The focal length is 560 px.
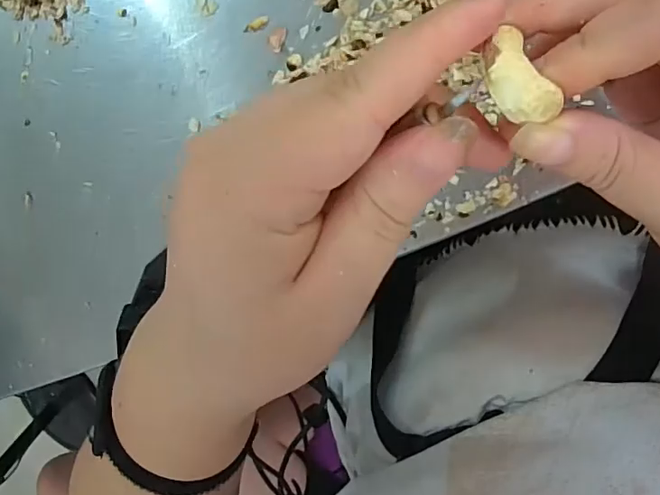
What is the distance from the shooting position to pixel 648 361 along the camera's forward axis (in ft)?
0.82

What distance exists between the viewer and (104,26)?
26.2 cm

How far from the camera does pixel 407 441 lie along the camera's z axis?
31.3cm

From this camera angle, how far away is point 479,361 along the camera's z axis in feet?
0.93

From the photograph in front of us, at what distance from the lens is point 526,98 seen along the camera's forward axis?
11.4 centimetres

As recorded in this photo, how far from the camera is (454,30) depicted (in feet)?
0.36

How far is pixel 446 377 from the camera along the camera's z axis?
290mm

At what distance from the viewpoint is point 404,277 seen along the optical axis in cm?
36.7

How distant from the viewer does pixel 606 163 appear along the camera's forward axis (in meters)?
0.12
